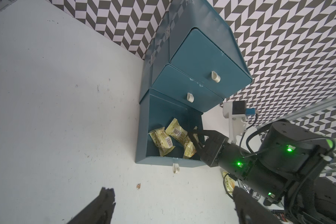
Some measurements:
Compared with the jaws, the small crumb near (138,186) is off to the left.
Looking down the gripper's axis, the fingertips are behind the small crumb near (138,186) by 12 cm.
